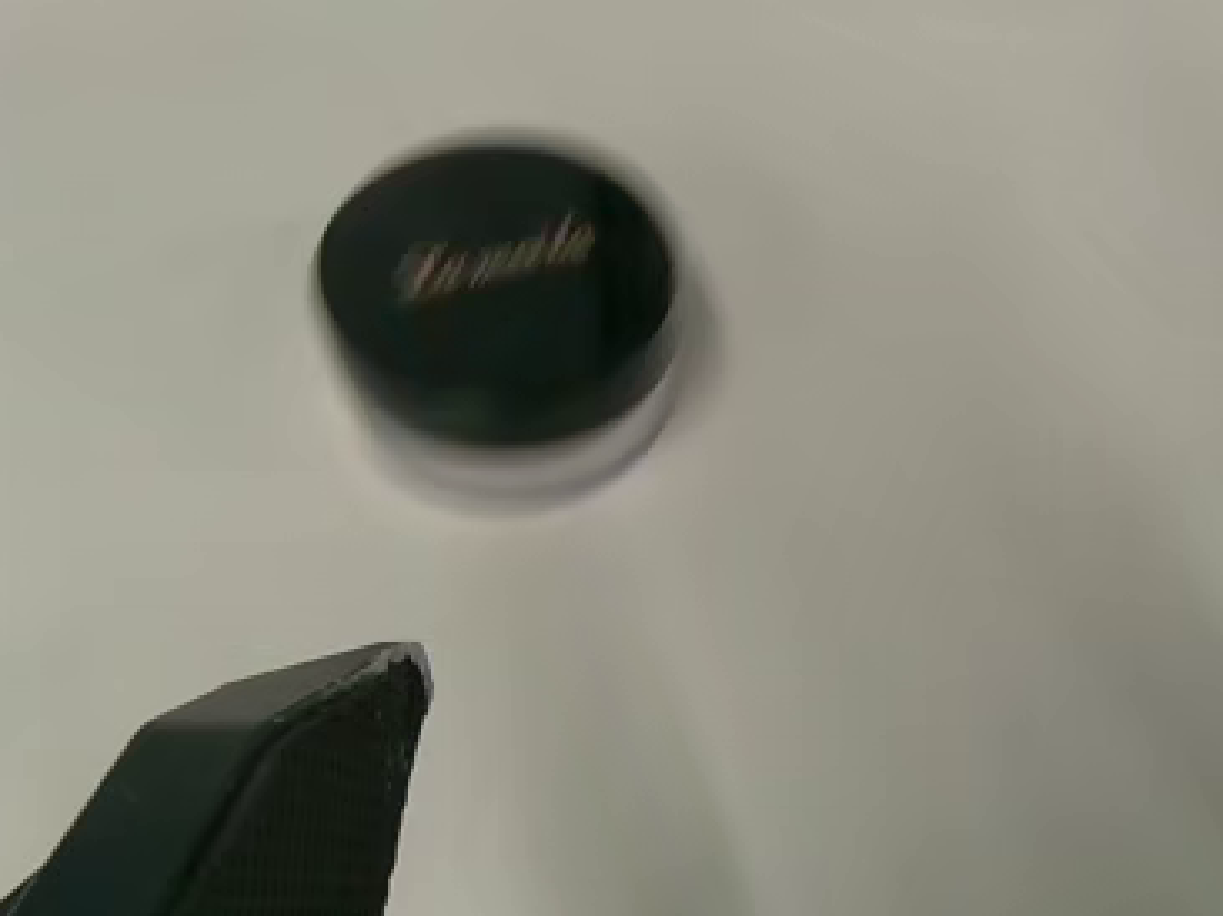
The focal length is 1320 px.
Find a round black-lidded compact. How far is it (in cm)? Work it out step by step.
Position in the image: (499, 279)
Endpoints: (496, 145), (496, 489)
Apparent size = 489 − 145 = 344 px
Physical size ≈ 5.3 cm
Depth = focal length × physical size / apparent size = 1320 × 5.3 / 344 = 20.3 cm
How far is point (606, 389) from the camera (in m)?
0.19
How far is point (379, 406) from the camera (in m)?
0.19
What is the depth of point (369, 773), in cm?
8.8
